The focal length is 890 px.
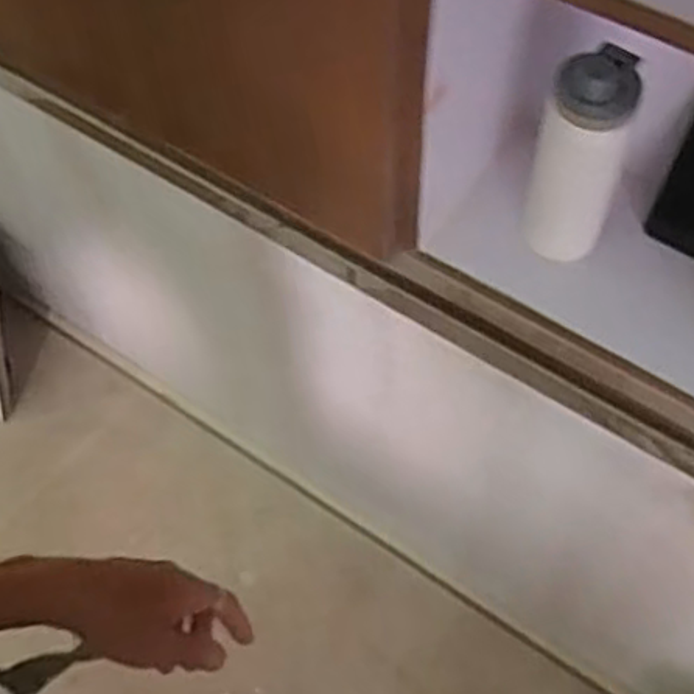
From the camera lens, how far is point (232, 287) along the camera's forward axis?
103.3 cm

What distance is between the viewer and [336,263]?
0.86 m

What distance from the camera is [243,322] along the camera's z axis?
1099 millimetres

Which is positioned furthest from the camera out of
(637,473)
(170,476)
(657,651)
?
(170,476)

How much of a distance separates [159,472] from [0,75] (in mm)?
729

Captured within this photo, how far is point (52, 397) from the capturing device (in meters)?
1.56

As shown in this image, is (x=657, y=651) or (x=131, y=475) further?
(x=131, y=475)

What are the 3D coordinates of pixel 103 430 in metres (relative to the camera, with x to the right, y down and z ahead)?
(-0.403, 0.132, 1.531)

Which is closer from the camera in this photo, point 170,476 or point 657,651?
point 657,651

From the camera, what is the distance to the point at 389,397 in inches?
39.08

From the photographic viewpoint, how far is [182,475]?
1485 millimetres

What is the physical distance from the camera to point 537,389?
0.81m

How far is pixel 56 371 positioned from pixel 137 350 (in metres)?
0.22

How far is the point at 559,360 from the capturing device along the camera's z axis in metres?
0.80

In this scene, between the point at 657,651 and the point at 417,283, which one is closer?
the point at 417,283

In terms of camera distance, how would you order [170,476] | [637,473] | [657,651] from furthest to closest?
[170,476]
[657,651]
[637,473]

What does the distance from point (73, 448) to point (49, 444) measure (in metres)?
0.04

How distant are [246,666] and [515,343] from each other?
79.3cm

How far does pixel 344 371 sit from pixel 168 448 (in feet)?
1.93

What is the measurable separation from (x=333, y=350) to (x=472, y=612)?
54.8cm

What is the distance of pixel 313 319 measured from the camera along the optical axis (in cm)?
94.8

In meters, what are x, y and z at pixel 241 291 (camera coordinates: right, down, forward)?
(-0.120, -0.066, 1.027)

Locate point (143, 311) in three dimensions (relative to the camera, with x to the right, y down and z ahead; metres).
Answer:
(-0.291, -0.054, 1.302)
